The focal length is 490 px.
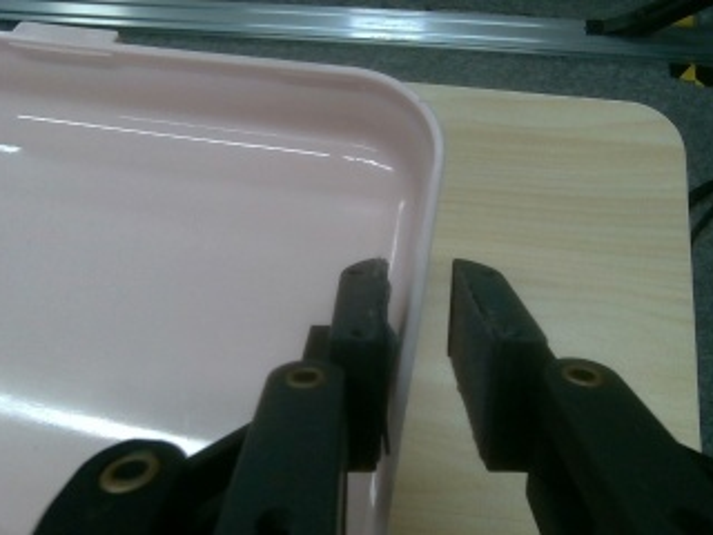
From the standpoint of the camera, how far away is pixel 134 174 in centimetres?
19.4

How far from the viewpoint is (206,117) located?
19.0cm

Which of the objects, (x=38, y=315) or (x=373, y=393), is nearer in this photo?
(x=373, y=393)

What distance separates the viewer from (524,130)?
226 mm

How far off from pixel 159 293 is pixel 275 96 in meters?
0.084

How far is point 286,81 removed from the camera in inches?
6.58

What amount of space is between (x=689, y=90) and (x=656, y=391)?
0.952 meters

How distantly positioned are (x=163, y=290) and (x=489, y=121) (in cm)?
16.3

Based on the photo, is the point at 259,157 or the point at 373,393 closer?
the point at 373,393

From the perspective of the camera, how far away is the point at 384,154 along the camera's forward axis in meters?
0.180

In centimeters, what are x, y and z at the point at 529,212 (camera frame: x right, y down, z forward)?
(7.7, -2.4, 21.4)

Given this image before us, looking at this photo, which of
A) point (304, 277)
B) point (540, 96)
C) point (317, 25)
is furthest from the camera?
point (317, 25)

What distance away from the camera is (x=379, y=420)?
79mm

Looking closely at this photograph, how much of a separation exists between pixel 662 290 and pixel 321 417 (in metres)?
0.190

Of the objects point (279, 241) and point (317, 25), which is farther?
point (317, 25)

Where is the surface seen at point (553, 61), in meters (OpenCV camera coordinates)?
(0.387, -0.404, 0.931)

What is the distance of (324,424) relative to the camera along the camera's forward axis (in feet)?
0.200

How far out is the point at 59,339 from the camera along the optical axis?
18.5 centimetres

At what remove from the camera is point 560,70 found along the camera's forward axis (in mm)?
923

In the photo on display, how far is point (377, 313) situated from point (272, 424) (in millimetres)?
30

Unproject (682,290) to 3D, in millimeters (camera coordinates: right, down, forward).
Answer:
(137, 10, 197)

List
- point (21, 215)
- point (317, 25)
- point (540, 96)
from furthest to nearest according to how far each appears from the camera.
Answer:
point (317, 25) > point (540, 96) > point (21, 215)
